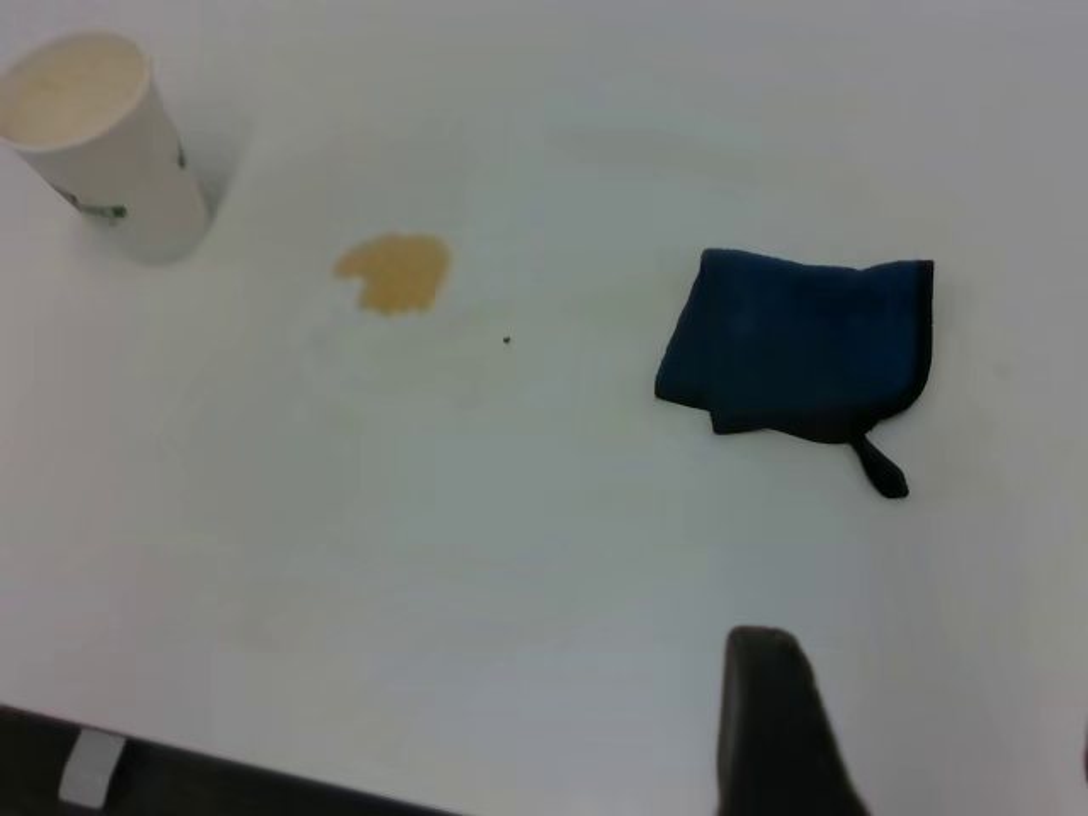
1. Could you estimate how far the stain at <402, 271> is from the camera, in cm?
62.1
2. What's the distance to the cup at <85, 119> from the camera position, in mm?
570
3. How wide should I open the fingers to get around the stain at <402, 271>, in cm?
6.8
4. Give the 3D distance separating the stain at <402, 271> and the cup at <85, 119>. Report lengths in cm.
18.9
